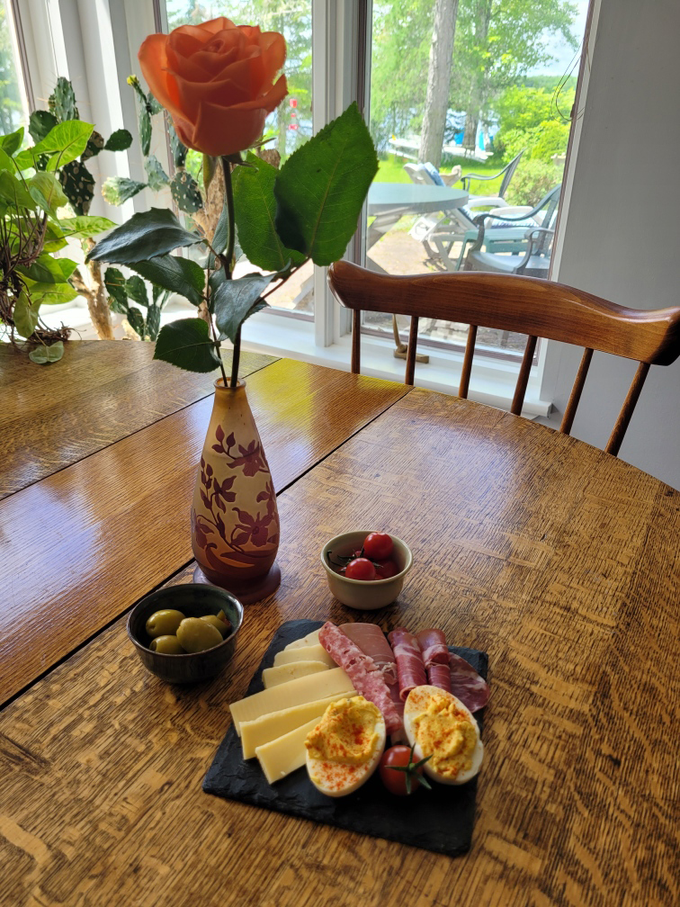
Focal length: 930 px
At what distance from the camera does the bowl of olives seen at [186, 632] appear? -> 0.537 m
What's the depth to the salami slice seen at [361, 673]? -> 0.537 m
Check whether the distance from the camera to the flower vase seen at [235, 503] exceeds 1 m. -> No
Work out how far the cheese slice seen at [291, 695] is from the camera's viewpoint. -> 0.529 m
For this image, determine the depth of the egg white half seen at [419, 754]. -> 0.481 m
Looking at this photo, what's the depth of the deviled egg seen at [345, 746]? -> 0.485 m
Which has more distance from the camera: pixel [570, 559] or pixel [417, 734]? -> Pixel [570, 559]
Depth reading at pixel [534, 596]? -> 0.628 m
